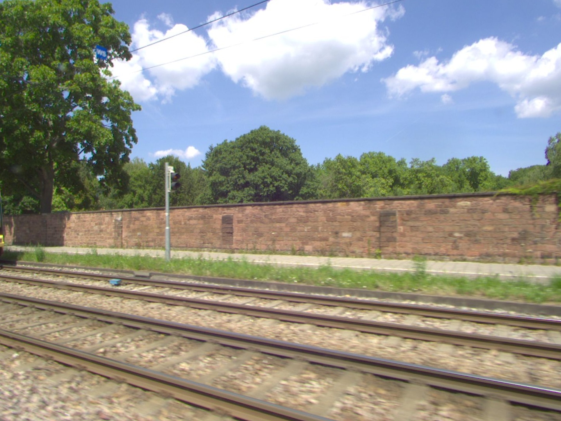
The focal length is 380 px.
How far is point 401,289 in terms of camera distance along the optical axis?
7.96m

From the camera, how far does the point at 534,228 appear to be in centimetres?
1178

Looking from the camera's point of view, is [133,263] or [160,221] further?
[160,221]

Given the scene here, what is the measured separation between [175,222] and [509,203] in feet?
44.8

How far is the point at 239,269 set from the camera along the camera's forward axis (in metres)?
10.3

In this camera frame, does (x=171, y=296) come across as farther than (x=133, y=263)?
No

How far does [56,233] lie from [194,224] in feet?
37.4

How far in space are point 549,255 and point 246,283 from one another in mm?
8863

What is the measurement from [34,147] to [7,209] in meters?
9.10

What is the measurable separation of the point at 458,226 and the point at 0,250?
16.0m

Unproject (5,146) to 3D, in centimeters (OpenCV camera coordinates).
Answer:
(-1516, -341, 2031)

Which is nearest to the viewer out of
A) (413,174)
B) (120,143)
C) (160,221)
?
(160,221)

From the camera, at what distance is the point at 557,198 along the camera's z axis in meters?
11.6

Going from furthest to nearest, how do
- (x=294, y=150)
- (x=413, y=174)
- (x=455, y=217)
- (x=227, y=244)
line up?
(x=413, y=174)
(x=294, y=150)
(x=227, y=244)
(x=455, y=217)

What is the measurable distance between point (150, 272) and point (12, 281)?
3933 millimetres

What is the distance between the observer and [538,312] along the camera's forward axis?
6.62 m

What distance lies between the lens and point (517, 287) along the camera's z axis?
7.63m

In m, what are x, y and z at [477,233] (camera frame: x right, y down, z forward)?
(6.13, 0.72, 12.45)

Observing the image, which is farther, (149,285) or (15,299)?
(149,285)

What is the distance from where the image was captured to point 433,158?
242 ft

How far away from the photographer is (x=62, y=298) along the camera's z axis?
8.04 meters

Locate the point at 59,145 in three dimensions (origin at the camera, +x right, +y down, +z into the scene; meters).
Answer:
(-16.15, -4.59, 27.20)

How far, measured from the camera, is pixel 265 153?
202 ft
